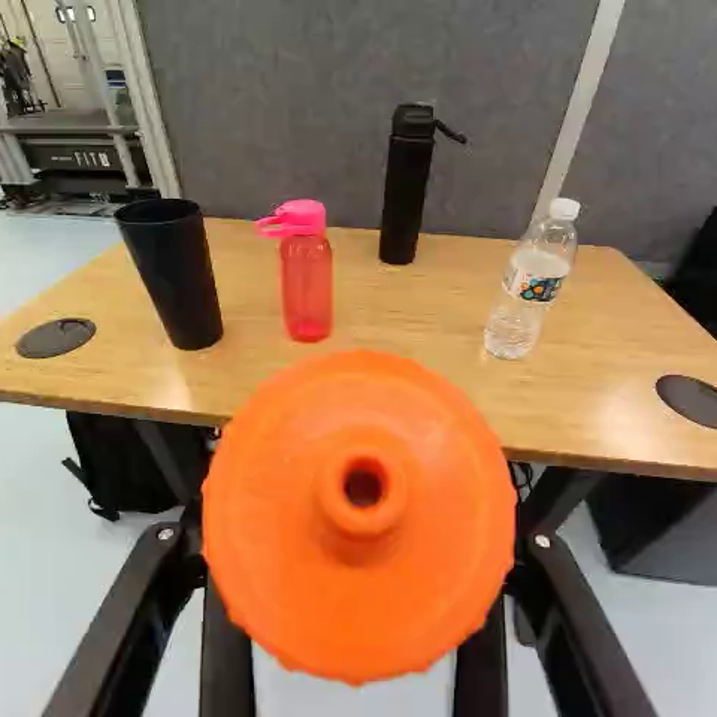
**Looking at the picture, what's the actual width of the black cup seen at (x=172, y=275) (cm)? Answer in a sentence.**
The span of the black cup seen at (x=172, y=275) from edge to edge is 7.7 cm.

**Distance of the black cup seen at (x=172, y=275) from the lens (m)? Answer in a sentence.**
The camera is separated from the black cup seen at (x=172, y=275) by 0.396 m.

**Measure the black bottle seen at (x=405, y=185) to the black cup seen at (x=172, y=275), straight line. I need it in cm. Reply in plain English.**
Straight-line distance, the black bottle seen at (x=405, y=185) to the black cup seen at (x=172, y=275): 40.5 cm.

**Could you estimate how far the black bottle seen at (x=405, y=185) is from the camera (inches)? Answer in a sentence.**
The distance between the lens and the black bottle seen at (x=405, y=185) is 23.4 in.

